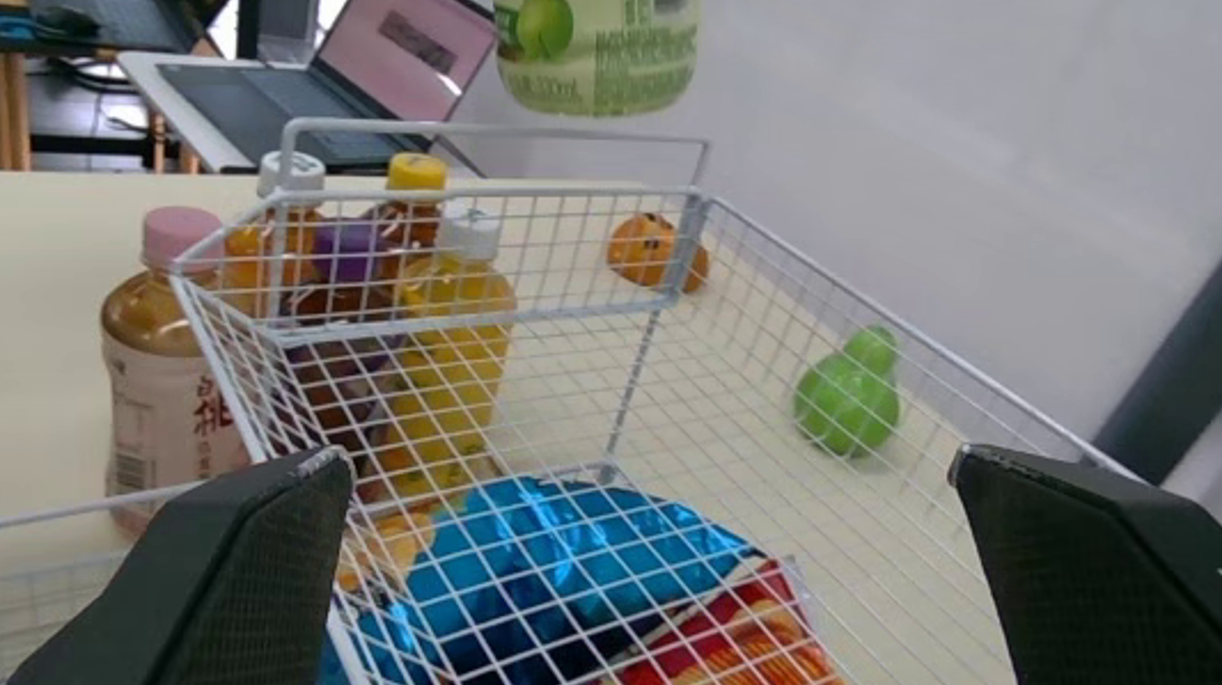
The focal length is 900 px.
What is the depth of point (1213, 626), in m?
0.064
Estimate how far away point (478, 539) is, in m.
0.318
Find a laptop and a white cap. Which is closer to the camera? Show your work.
Laptop: at (411, 42), depth ≈ 119.1 cm
White cap: at (466, 227), depth ≈ 40.4 cm
Compare the depths: 40.4 < 119.1
Closer to the camera: white cap
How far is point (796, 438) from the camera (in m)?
0.618
